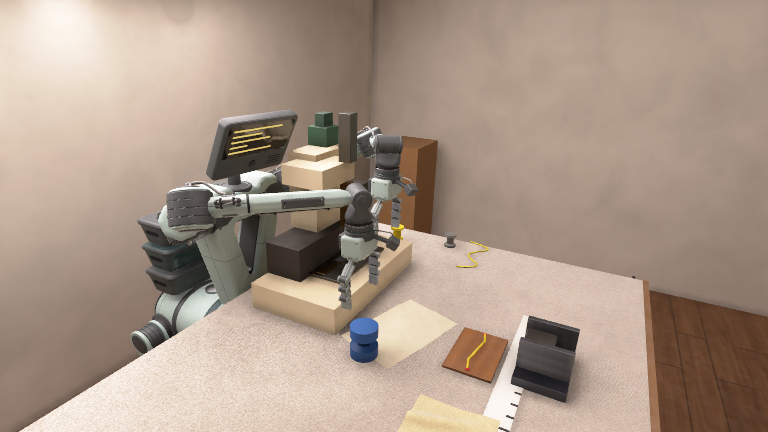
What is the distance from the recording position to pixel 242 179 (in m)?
1.432

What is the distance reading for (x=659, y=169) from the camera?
2845 mm

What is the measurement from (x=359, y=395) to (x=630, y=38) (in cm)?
271.5

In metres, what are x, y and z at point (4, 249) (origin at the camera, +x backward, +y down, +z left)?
(-1.538, 0.114, 1.286)

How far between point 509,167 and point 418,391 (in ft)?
8.253

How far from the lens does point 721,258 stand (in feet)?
9.307

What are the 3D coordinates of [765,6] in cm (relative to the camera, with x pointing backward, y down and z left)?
(-239.7, -110.6, -201.4)

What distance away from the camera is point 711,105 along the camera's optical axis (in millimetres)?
2628

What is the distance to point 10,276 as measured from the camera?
157.0cm

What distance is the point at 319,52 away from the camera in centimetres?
289.2

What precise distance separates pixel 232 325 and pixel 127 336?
3.670ft

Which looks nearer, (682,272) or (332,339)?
(332,339)

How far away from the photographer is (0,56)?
56.27 inches

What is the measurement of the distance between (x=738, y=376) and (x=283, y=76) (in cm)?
288.3

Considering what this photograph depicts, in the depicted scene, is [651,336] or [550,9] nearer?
[651,336]

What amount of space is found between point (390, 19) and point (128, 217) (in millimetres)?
2323

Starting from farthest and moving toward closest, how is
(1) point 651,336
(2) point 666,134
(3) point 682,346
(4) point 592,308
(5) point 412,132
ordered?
1. (5) point 412,132
2. (2) point 666,134
3. (3) point 682,346
4. (4) point 592,308
5. (1) point 651,336

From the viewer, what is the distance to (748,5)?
7.960 feet

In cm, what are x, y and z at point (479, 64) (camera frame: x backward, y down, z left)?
(-315.0, -105.1, -66.3)

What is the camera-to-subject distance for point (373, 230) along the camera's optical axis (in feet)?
3.296

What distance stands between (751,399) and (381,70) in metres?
2.971

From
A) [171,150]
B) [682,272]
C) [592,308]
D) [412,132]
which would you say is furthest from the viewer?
[412,132]

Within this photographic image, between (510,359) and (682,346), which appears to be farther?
(682,346)
